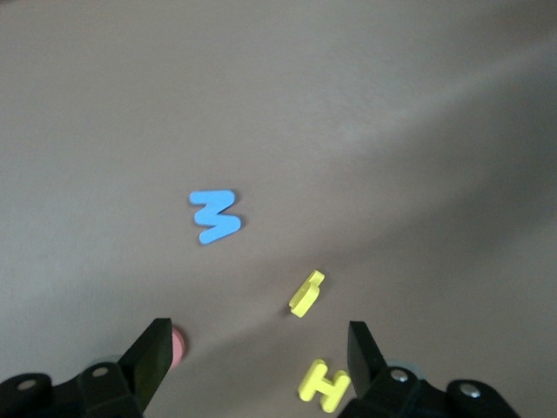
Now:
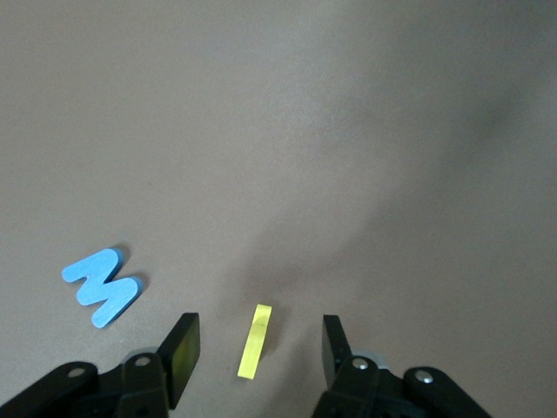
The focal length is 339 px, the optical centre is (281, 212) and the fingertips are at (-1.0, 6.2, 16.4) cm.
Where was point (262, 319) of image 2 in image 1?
[316, 281]
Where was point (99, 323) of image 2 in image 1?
[204, 240]
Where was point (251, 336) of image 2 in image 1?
[305, 289]
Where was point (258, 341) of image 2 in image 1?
[310, 294]
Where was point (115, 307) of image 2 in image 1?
[218, 234]
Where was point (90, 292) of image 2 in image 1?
[204, 216]
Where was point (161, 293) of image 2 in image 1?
[251, 236]
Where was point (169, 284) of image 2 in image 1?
[259, 231]
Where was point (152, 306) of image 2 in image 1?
[243, 242]
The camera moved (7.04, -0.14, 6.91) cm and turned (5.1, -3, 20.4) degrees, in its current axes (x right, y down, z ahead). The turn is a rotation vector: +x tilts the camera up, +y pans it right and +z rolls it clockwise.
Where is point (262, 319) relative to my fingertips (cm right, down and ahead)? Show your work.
In image 1: (316, 281)
Lens distortion: small
With the camera's turn undone = (316, 281) rotated by (-5.1, 3, -20.4) degrees = (363, 293)
Disparity in x = 363 - 262 = 101 px
Pixels from centre = 363 - 281 = 82 px
Depth = (focal length * move right - pixels from centre * move ahead) / disparity = (339 * 7.04 - 82 * 6.91) / 101 = (2386.56 - 566.62) / 101 = 1819.94 / 101 = 18.0 cm
Right of the camera = (x - centre x) * depth / focal length = (262 - 281) * 18.0 / 339 = -1.0 cm
Down from the camera = (y - centre y) * depth / focal length = (319 - 212) * 18.0 / 339 = 5.7 cm
Offset = (right, down, depth) - fingertips = (-1.0, 5.7, 18.0) - (-1.0, 6.2, 16.4) = (0.0, -0.5, 1.6) cm
Between the fingers? no
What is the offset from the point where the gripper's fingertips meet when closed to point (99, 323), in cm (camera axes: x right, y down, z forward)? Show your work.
In image 1: (204, 240)
Lens distortion: small
With the camera's turn undone = (204, 240) rotated by (-5.1, 3, -20.4) degrees = (241, 292)
Disparity in x = 241 - 99 = 142 px
Pixels from centre = 241 - 281 = -40 px
Depth = (focal length * move right - pixels from centre * move ahead) / disparity = (339 * 7.04 - (-40) * 6.91) / 142 = (2386.56 - (-276.4)) / 142 = 2662.96 / 142 = 18.8 cm
Right of the camera = (x - centre x) * depth / focal length = (99 - 281) * 18.8 / 339 = -10.1 cm
Down from the camera = (y - centre y) * depth / focal length = (323 - 212) * 18.8 / 339 = 6.2 cm
Offset = (right, down, depth) - fingertips = (-10.1, 6.2, 18.8) - (-1.0, 6.2, 16.4) = (-9.1, 0.0, 2.4) cm
Between the fingers? no
